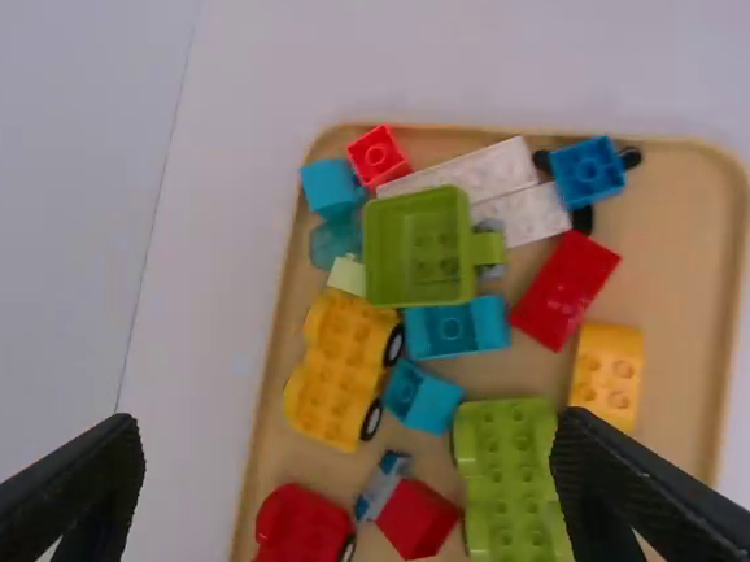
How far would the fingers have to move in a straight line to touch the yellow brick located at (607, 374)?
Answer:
I estimate 22.5 centimeters.
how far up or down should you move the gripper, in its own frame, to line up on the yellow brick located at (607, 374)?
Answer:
It's 10.3 centimeters down in the gripper's frame.
